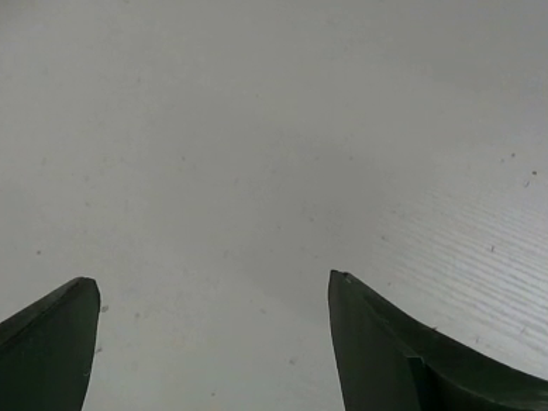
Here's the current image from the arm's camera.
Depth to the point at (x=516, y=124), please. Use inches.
about 13.5 in
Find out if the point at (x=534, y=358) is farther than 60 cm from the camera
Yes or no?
no
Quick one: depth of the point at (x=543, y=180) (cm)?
about 32.8 cm
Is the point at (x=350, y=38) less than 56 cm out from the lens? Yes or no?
yes
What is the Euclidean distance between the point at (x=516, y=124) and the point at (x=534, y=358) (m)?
about 0.136 m
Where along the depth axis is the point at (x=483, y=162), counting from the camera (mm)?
about 338 mm
